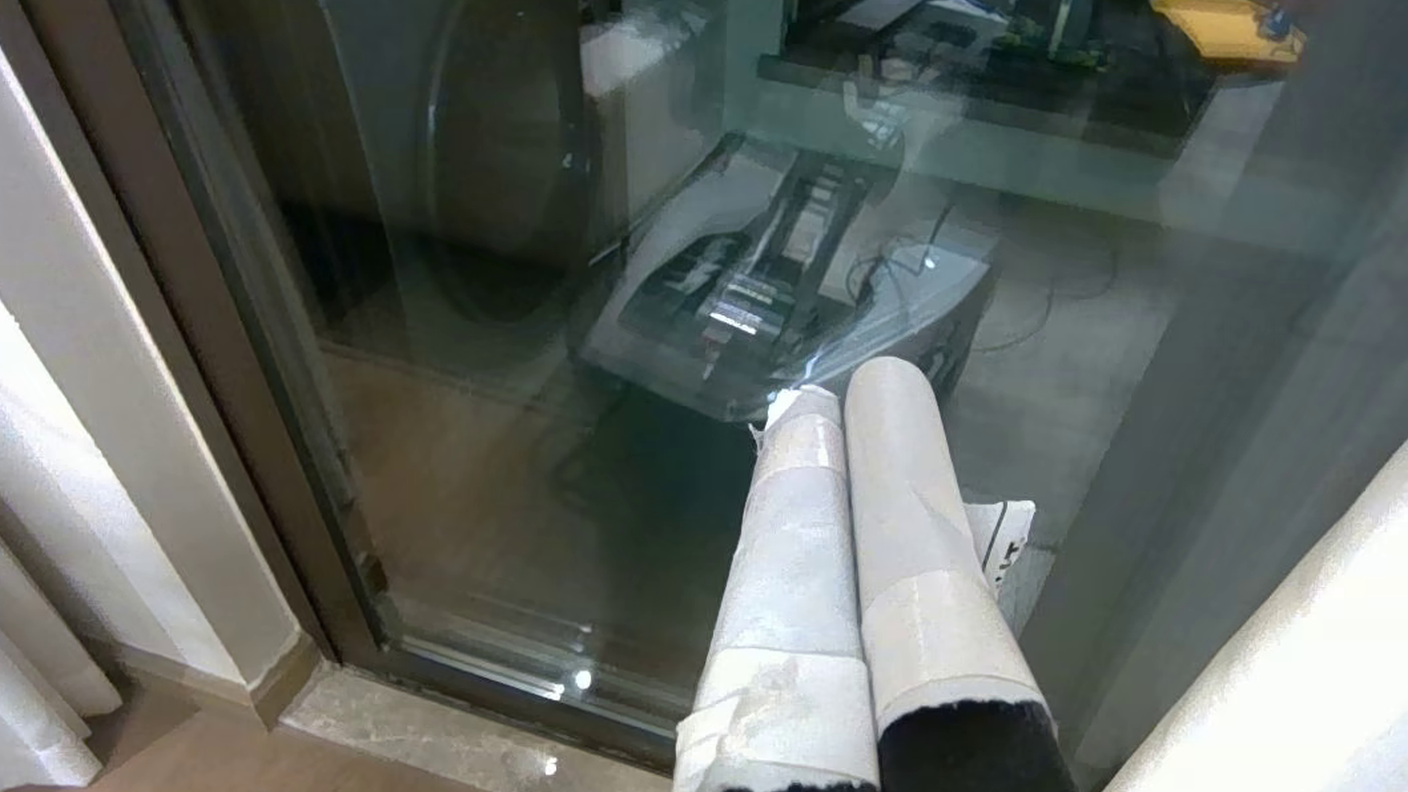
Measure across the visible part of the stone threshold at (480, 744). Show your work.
True span ≈ 7.2 cm
Endpoints: (468, 783), (489, 720)
Span in pixels = √((489 − 468)² + (783 − 720)²) = 66 px
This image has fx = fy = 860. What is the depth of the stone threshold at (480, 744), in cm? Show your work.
Depth = focal length × true span / span in pixels = 860 × 7.2 / 66 = 93.8 cm
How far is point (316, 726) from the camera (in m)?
0.999
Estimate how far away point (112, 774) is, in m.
0.957
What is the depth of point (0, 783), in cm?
91.5
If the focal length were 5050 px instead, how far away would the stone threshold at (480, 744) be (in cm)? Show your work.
Depth = focal length × true span / span in pixels = 5050 × 7.2 / 66 = 550.9 cm
